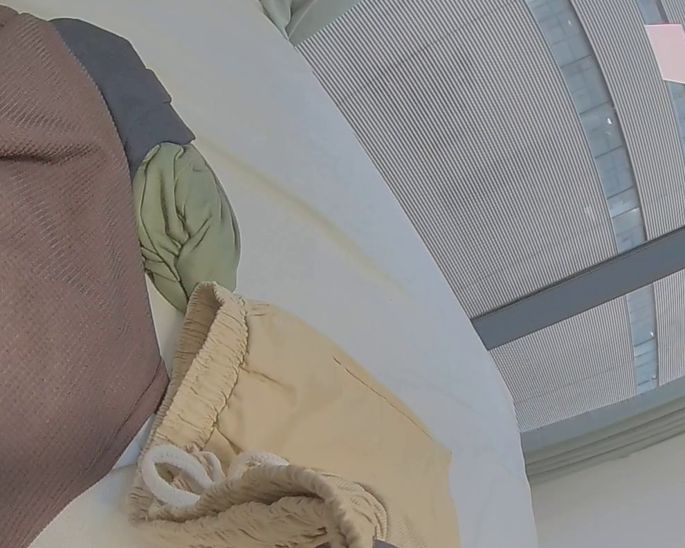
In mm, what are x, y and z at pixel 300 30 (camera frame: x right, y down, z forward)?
(-119, -708, 971)

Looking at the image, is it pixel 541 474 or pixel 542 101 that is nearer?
pixel 542 101

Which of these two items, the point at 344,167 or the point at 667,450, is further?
the point at 667,450

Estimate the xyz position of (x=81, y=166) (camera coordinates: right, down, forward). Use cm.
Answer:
(-13.9, -6.5, 17.1)

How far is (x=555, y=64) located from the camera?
1.012 metres

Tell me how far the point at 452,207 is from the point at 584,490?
172.2cm

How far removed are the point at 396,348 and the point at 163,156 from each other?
0.410 m

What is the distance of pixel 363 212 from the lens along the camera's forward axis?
0.687 metres

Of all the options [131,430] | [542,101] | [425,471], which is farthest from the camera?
[542,101]

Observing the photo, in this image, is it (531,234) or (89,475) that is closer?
(89,475)

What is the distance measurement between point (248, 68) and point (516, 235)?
113.5 centimetres

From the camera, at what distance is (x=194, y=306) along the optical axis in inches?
9.04

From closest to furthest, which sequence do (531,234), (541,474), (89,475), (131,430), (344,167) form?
1. (89,475)
2. (131,430)
3. (344,167)
4. (531,234)
5. (541,474)

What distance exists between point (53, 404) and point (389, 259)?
0.611 metres

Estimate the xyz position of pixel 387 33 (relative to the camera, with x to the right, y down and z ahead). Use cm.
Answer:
(13.2, -75.7, 105.0)

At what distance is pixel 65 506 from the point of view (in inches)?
4.72

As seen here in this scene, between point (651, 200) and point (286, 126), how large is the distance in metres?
1.436

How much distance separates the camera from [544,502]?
1593 mm

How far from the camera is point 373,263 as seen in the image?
1.997 feet

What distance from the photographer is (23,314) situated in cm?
12.4

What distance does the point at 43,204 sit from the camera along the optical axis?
147 millimetres

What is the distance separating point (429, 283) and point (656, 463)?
72.80 inches

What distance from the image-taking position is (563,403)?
1.597 m
